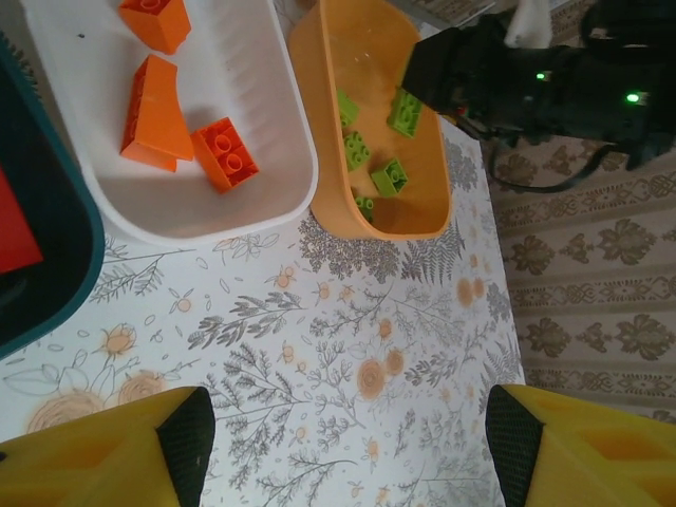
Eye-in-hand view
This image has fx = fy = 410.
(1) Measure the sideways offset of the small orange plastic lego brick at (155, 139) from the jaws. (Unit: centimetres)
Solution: Left by 12.2 cm
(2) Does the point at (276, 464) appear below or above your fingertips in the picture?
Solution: Below
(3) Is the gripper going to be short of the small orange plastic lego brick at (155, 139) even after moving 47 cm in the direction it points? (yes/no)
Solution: No
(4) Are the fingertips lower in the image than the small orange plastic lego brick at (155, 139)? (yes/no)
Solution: Yes
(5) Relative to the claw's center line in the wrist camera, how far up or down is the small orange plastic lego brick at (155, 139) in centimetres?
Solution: Up by 2.3 cm
